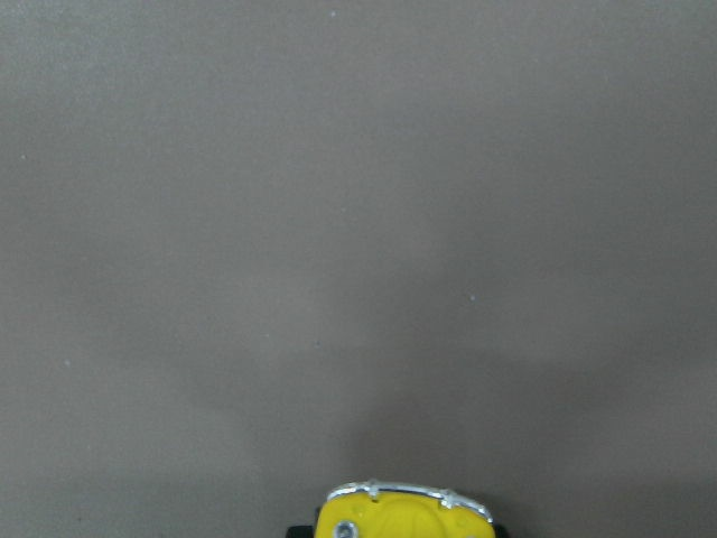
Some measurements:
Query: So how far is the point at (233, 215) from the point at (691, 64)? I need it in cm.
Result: 15.0 cm
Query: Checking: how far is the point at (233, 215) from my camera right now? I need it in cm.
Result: 16.4 cm
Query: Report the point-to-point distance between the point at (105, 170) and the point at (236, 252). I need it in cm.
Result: 4.8 cm
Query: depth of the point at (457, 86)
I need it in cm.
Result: 16.1 cm
